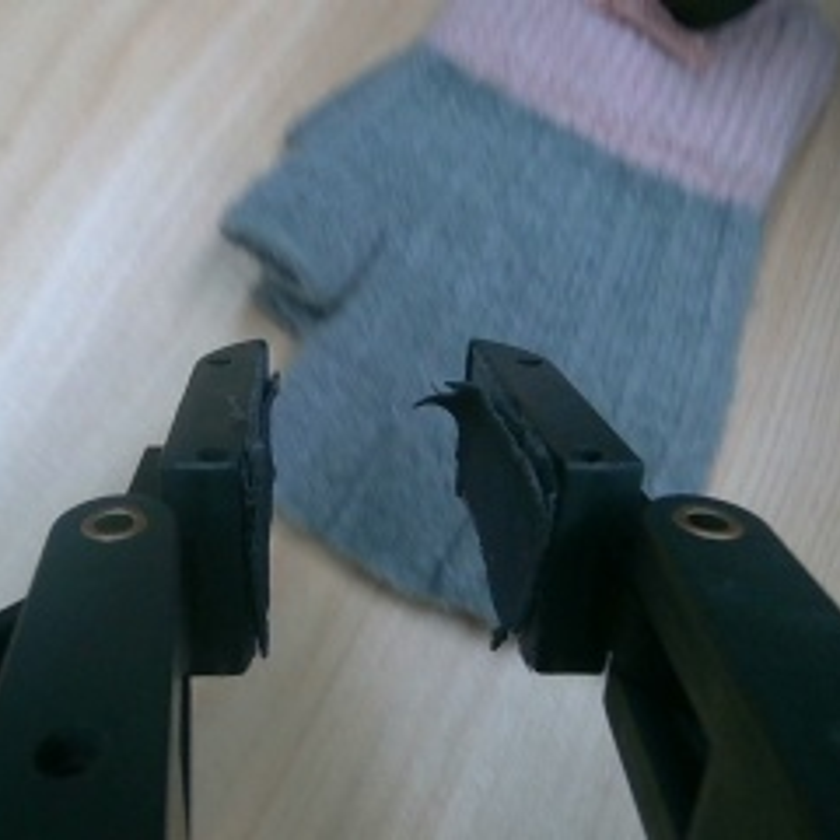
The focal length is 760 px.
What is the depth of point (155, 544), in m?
0.07
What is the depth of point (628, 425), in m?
0.16
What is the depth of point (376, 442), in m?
0.15
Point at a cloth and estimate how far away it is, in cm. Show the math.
Location: (512, 197)
Edges: (248, 190), (737, 341)
Apparent span = sqrt((737 - 248)**2 + (341 - 190)**2) = 512 px
Physical span ~ 11.4 cm
Depth = focal length * physical span / apparent span = 760 * 11.4 / 512 = 16.9 cm
